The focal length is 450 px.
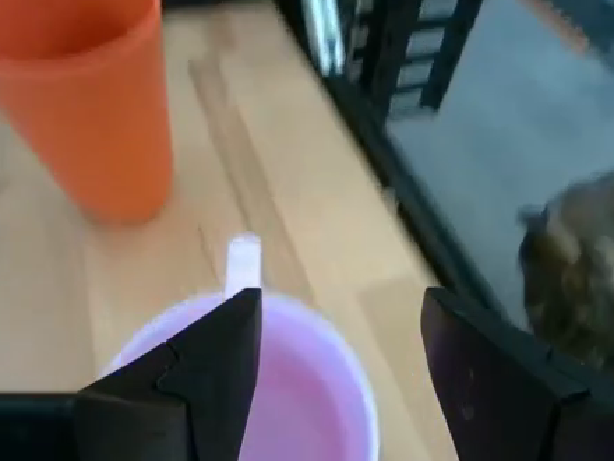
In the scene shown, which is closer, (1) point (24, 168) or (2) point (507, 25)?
(1) point (24, 168)

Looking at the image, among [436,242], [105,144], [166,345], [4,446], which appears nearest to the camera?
[4,446]

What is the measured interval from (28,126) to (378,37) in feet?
1.32

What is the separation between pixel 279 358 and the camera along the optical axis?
0.18 meters

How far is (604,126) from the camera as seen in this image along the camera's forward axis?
4.693ft

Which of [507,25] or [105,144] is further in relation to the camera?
[507,25]

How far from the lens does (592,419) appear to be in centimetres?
5.2

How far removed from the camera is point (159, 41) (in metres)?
0.21

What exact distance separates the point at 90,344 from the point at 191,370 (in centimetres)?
20.5

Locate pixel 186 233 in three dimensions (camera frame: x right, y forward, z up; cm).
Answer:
(-7.6, 28.3, -0.2)

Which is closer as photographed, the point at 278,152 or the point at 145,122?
the point at 145,122

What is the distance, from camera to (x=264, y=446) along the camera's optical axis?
21.5cm

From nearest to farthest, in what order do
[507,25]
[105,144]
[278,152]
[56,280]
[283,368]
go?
[283,368]
[105,144]
[56,280]
[278,152]
[507,25]

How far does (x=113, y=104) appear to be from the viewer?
0.20m

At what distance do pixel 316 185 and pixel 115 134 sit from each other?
5.51 inches

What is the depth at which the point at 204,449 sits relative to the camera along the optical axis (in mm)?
64

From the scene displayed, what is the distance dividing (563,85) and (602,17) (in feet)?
1.64

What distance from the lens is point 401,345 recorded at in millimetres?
253

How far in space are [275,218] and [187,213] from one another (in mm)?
57

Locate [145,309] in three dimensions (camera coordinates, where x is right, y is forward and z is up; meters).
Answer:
(-0.091, 0.253, -0.044)

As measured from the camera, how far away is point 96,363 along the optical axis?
0.23m

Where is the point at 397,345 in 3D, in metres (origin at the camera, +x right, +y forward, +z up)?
(0.050, 0.253, -0.064)

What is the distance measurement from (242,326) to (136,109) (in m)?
0.17
